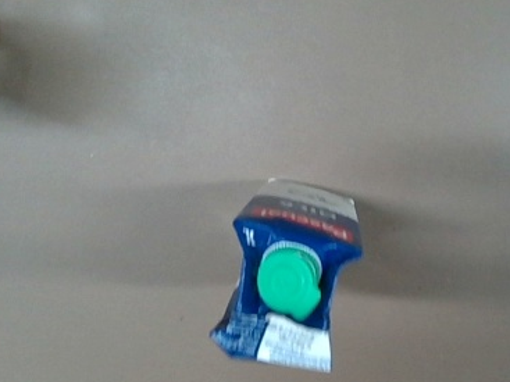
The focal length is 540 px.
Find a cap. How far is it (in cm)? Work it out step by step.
Location: (289, 274)
Endpoints: (287, 314), (291, 243)
Apparent span = √((291 - 287)² + (314 - 243)²) = 71 px
Actual span ≈ 3.6 cm
Distance = focal length · actual span / apparent span = 540 · 3.6 / 71 = 27.4 cm
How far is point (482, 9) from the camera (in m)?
0.424
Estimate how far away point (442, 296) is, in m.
0.482
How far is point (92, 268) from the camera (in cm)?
48.0
